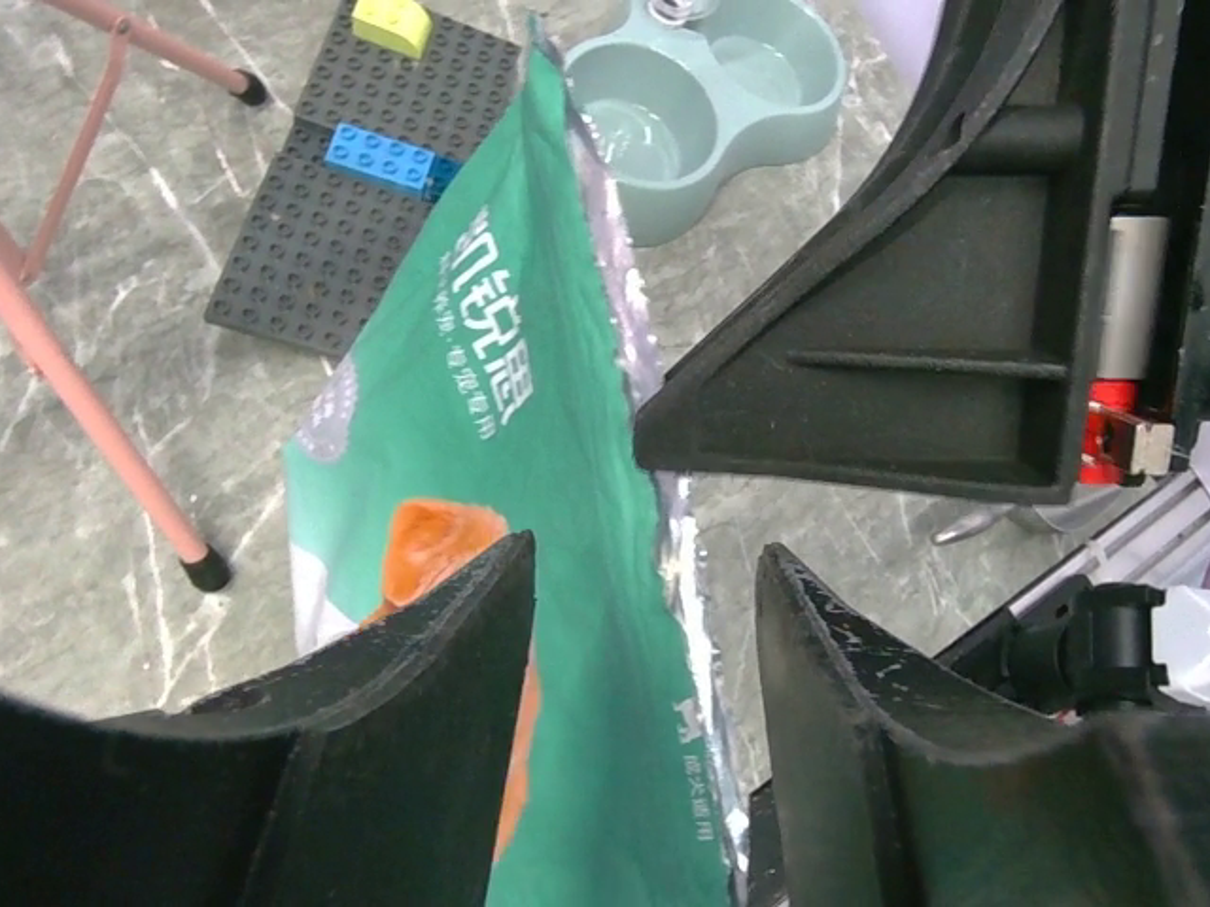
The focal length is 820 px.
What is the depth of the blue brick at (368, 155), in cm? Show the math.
Real size ≈ 6.4 cm
Opposite edges: (331, 143), (428, 175)
Apparent size = √((428 − 331)² + (175 − 143)²) = 102 px
Distance from the camera = focal length × real size ÷ apparent size = 820 × 6.4 ÷ 102 = 51.5 cm
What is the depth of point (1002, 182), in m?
0.14
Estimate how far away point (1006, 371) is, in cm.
14.4
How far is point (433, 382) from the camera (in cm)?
23.9
